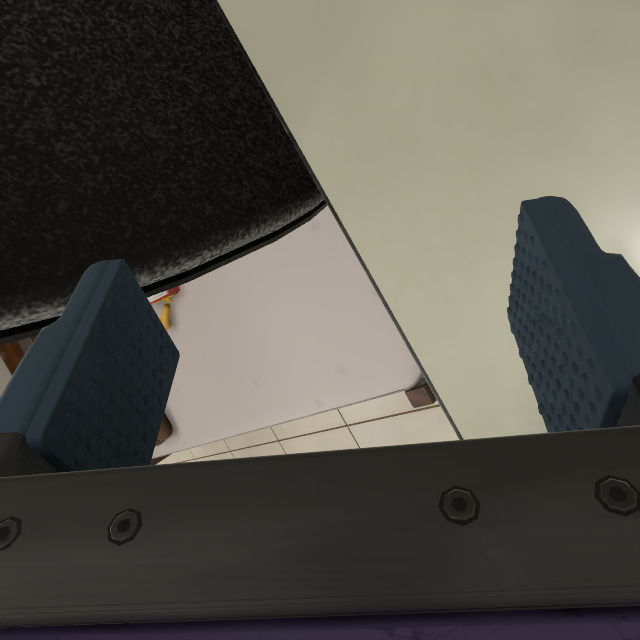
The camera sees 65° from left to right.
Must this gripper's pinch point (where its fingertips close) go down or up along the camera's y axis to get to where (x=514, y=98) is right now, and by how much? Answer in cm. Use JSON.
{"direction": "up", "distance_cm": 9.9}

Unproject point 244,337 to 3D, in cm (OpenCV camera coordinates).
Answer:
(-20.6, 4.8, 136.0)

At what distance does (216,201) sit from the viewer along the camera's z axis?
1.351 feet

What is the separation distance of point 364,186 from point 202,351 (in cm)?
131.4

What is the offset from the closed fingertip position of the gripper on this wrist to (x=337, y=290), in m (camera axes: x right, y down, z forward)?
(0.035, -0.053, 0.907)

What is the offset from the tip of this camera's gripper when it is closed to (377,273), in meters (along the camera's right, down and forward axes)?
(0.038, -0.024, 0.213)

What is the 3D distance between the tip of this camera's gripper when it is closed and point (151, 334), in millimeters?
48

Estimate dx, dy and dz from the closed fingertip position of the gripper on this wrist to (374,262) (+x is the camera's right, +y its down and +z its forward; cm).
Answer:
(3.6, -3.1, 21.1)

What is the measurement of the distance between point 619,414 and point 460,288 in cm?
23.0

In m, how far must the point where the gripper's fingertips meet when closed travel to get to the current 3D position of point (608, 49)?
0.177

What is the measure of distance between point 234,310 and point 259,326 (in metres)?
0.099

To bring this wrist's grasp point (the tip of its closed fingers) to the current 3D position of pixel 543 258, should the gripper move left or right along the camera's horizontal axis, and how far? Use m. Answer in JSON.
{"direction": "right", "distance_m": 0.044}

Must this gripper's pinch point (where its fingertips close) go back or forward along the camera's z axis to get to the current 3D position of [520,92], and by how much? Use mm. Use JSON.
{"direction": "forward", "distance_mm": 107}

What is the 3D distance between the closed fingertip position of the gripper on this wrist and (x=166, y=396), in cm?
5.3

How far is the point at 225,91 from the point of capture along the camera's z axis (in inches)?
17.77

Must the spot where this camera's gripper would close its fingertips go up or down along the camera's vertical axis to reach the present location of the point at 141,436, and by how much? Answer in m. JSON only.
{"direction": "down", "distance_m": 0.037}

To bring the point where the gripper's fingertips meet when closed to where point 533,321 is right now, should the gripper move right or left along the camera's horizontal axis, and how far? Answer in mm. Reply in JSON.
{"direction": "right", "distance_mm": 46}

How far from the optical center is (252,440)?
2.218 m

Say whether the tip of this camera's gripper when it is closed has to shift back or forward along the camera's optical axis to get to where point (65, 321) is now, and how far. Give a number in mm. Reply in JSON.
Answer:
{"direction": "back", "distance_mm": 22}

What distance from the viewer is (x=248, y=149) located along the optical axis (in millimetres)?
444
